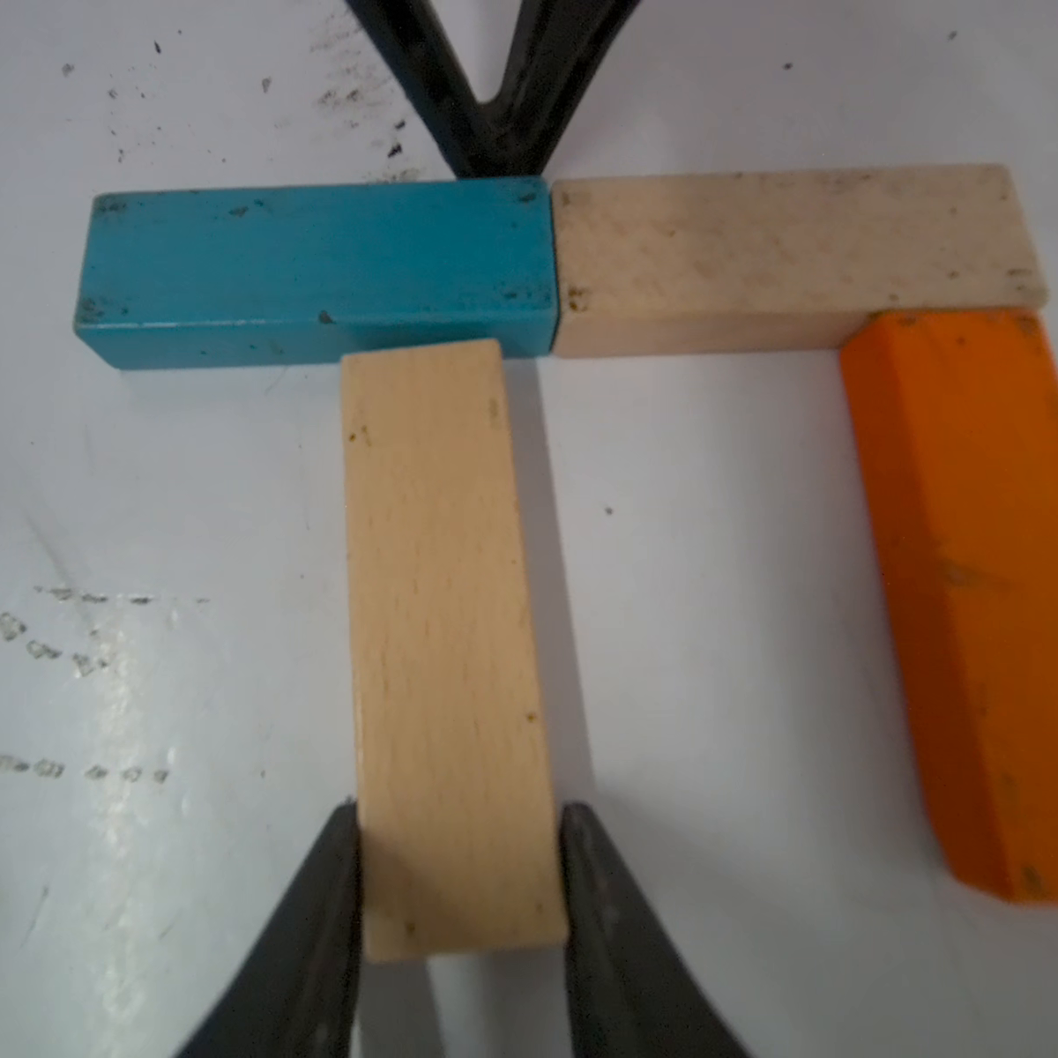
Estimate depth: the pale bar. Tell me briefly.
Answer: Around 3.6 inches.
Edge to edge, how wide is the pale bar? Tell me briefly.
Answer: About 1.1 inches across.
